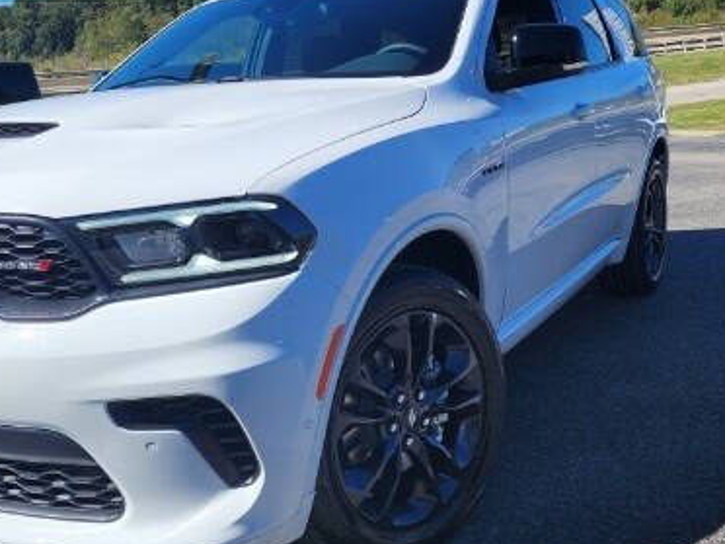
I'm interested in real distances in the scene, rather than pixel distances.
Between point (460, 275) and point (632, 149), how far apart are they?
237 cm

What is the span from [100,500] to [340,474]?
61 centimetres

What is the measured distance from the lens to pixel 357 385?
241 cm

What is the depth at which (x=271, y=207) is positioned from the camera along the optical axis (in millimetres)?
2043

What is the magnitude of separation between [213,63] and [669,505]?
2507 mm

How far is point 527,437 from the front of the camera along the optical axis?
139 inches

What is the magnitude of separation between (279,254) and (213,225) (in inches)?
6.5

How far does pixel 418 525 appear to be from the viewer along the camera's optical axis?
260cm

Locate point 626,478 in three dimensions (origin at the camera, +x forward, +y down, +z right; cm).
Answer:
(316, 72, 92)

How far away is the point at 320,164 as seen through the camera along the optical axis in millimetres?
2209

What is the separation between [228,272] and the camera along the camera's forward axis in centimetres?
198

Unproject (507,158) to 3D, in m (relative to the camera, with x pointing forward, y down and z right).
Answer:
(3.13, -0.39, 0.50)

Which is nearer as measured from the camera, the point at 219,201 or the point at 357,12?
the point at 219,201

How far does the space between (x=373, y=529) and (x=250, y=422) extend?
2.18 ft

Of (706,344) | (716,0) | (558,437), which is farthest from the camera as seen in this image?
(716,0)

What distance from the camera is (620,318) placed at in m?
5.23

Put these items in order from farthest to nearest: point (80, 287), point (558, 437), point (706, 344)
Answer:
point (706, 344), point (558, 437), point (80, 287)

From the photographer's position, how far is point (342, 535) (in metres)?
2.35

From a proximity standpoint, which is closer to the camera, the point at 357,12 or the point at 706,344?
the point at 357,12

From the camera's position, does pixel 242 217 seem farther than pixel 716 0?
No

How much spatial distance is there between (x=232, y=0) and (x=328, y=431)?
8.66 ft

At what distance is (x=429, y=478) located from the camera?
2.67 meters

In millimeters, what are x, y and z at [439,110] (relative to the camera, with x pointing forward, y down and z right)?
(2853, -511, 241)
